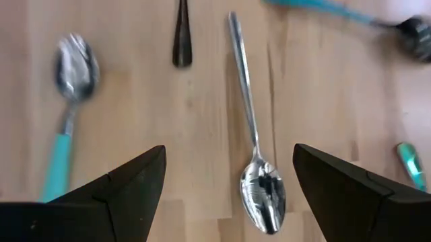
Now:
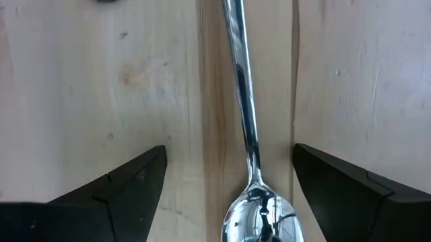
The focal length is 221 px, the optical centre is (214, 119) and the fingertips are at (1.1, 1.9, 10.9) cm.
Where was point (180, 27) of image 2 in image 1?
[216, 80]
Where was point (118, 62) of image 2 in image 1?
[185, 96]
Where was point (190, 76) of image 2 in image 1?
[221, 103]
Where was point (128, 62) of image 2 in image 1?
[191, 95]
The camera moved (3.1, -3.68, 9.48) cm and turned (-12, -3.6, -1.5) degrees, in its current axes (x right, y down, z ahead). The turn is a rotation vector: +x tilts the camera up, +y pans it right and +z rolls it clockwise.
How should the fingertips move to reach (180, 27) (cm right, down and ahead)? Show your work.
Match in image 1: (216, 80)
Lens distortion: small
Corrected for the turn = (216, 80) rotated by (12, 3.6, 1.5) degrees = (232, 30)
Shift in x = 232 − 180 = 52 px
Pixels from centre = 232 − 214 = 18 px
Depth = (focal length × move right − pixels from centre × move ahead) / shift = (221 × 3.1 − 18 × 9.48) / 52 = (685.1 − 170.64) / 52 = 514.46 / 52 = 9.9 cm
Right of the camera = (x − centre x) × depth / focal length = (180 − 214) × 9.9 / 221 = -1.5 cm
Down from the camera = (y − centre y) × depth / focal length = (27 − 119) × 9.9 / 221 = -4.1 cm
Offset = (right, down, depth) − fingertips = (-1.5, -4.1, 9.9) − (1.1, 1.9, 10.9) = (-2.6, -6.0, -1.0) cm
Is that point where the fingertips would close? no
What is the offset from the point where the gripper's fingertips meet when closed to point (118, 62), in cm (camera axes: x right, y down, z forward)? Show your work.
Match in image 1: (185, 96)
Lens distortion: small
Corrected for the turn = (185, 96) rotated by (12, 3.6, 1.5) degrees = (199, 47)
Shift in x = 199 − 118 = 81 px
Pixels from centre = 199 − 214 = -15 px
Depth = (focal length × move right − pixels from centre × move ahead) / shift = (221 × 3.1 − (-15) × 9.48) / 81 = (685.1 − (-142.2)) / 81 = 827.3 / 81 = 10.2 cm
Right of the camera = (x − centre x) × depth / focal length = (118 − 214) × 10.2 / 221 = -4.4 cm
Down from the camera = (y − centre y) × depth / focal length = (62 − 119) × 10.2 / 221 = -2.6 cm
Offset = (right, down, depth) − fingertips = (-4.4, -2.6, 10.2) − (1.1, 1.9, 10.9) = (-5.5, -4.5, -0.7) cm
Is that point where the fingertips would close? no
